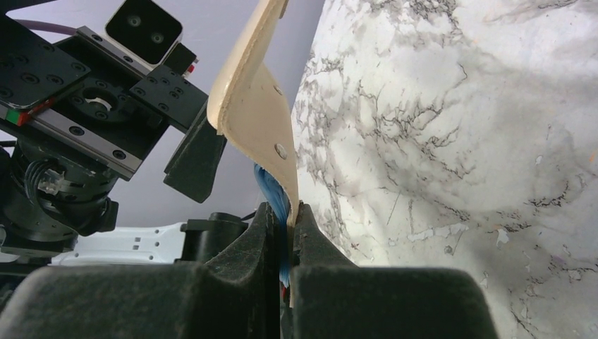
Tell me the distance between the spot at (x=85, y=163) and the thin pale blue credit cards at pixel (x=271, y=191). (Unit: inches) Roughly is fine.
Around 4 in.
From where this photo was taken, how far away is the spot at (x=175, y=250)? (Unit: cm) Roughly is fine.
It's roughly 40 cm from the lens.
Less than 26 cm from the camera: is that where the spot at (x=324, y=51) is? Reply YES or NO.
NO.
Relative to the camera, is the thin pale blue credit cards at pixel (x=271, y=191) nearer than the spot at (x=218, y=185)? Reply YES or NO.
YES.
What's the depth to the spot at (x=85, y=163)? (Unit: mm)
Close to 142 mm.
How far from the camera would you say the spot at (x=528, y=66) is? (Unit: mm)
167 mm.
